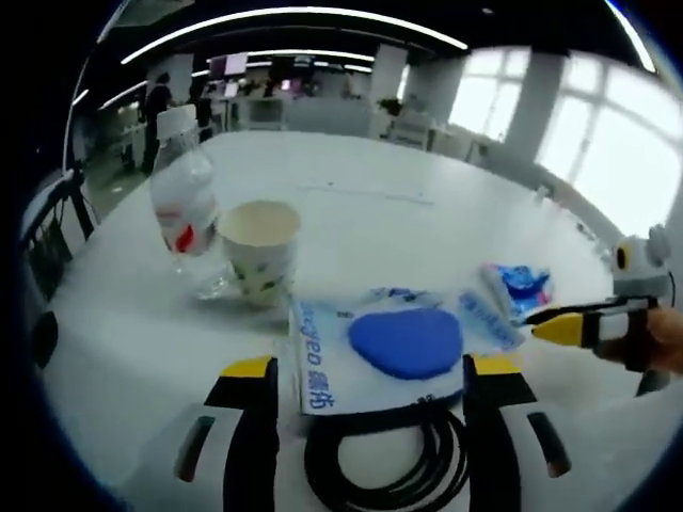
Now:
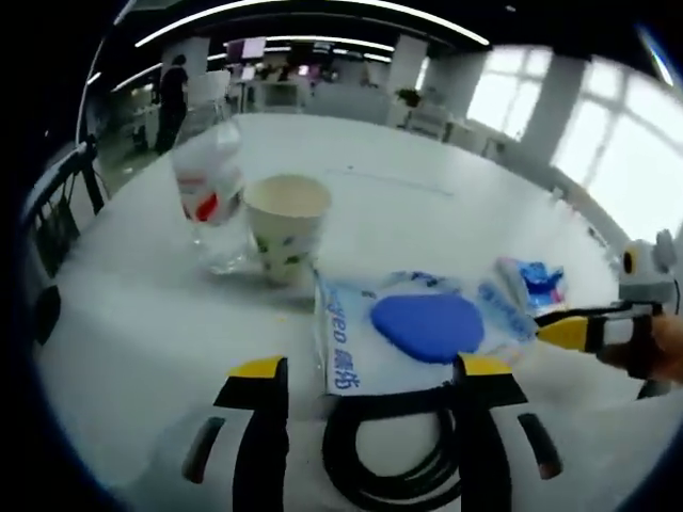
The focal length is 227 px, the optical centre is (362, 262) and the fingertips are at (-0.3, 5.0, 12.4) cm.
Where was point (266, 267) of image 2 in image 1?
[245, 292]
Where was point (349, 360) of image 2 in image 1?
[324, 380]
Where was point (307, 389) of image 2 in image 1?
[288, 404]
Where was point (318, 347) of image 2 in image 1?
[293, 369]
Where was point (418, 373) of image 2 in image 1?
[395, 391]
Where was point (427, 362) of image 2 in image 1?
[404, 379]
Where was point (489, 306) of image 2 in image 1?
[470, 317]
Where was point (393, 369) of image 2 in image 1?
[369, 388]
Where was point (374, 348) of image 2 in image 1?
[350, 368]
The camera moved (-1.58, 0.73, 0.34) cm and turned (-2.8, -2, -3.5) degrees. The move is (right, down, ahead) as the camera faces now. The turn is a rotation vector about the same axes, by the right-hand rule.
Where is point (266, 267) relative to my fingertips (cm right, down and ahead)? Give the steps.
In image 1: (245, 292)
Lens distortion: too large to triangulate
Depth ≈ 18.7 cm
Right of the camera ≈ -8.5 cm
Down from the camera ≈ 0.4 cm
From the fingertips = (right, down, depth) − fingertips = (-8.5, 0.4, 18.7) − (-0.3, 5.0, 12.4) = (-8.2, -4.6, 6.3) cm
Would closing now pinch that exact spot? no
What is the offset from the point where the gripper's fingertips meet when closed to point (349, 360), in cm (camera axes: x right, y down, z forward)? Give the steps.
In image 1: (324, 380)
Lens distortion: too large to triangulate
Depth ≈ 13.3 cm
Right of the camera ≈ -0.8 cm
Down from the camera ≈ 6.1 cm
From the fingertips = (right, down, depth) − fingertips = (-0.8, 6.1, 13.3) − (-0.3, 5.0, 12.4) = (-0.5, 1.1, 0.9) cm
Would closing now pinch that exact spot? maybe
